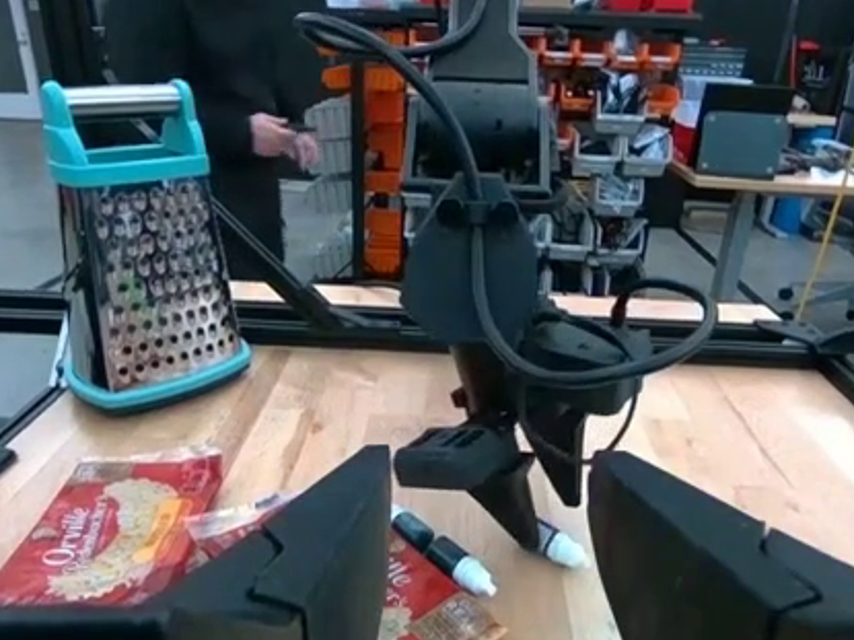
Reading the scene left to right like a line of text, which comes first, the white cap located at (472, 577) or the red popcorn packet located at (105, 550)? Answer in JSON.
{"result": "the red popcorn packet"}
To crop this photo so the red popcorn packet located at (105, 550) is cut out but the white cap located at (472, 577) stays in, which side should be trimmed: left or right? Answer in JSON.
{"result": "left"}
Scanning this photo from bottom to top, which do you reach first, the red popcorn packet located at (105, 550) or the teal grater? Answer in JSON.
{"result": "the red popcorn packet"}
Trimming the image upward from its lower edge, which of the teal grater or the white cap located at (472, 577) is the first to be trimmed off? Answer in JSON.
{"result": "the white cap"}
